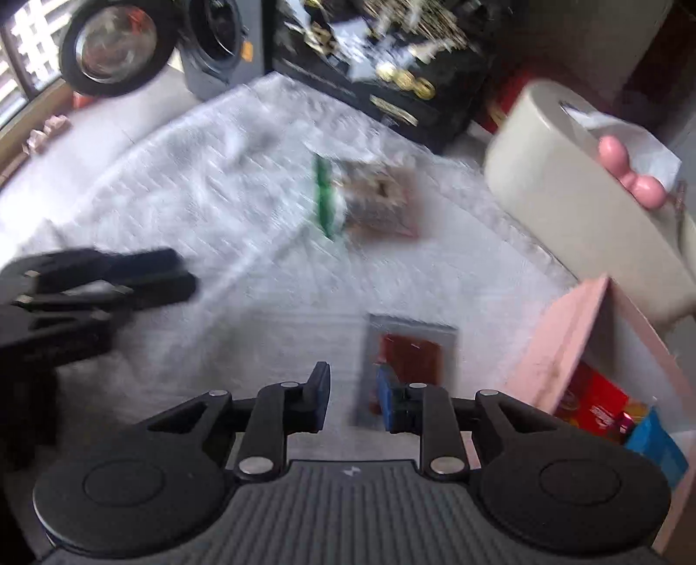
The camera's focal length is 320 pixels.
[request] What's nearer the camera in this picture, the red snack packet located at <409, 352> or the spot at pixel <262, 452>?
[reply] The spot at pixel <262, 452>.
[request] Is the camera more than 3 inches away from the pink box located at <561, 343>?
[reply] Yes.
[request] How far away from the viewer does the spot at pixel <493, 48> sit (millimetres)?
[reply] 179 millimetres.
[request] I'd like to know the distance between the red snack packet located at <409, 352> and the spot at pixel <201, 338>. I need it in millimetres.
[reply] 133 millimetres.
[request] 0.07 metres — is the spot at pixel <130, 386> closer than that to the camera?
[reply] No.
